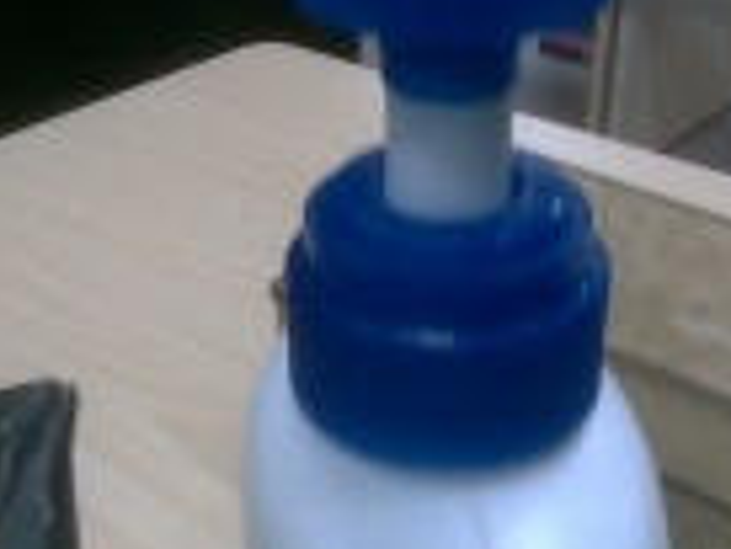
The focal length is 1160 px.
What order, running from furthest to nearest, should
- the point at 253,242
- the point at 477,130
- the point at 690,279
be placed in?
the point at 253,242 > the point at 690,279 > the point at 477,130

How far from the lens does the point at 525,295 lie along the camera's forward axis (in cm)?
11.9

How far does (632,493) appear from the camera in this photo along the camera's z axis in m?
0.129

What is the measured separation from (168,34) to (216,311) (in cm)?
127.1

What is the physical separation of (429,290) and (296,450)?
0.093ft

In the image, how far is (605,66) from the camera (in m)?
1.902

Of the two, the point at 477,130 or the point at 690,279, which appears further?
the point at 690,279

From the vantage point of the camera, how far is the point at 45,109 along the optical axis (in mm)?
1648

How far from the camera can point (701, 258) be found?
46.4 cm

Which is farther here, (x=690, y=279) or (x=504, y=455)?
(x=690, y=279)

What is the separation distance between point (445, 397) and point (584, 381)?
0.018 meters

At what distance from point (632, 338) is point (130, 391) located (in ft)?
0.706

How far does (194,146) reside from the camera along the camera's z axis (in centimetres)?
69.3

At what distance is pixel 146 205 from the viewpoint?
0.628 meters

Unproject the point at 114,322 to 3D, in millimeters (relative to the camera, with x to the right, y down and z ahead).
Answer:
(-114, 23, 531)

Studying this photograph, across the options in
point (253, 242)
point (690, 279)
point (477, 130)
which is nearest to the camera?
point (477, 130)

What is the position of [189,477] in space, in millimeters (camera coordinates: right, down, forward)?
(-67, 78, 438)

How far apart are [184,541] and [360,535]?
30.2 centimetres

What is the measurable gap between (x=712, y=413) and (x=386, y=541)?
0.372 meters

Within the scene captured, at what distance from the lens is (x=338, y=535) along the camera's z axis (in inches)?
4.87

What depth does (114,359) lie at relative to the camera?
506mm

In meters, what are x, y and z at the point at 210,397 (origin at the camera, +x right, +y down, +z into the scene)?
(-0.064, 0.052, 0.482)
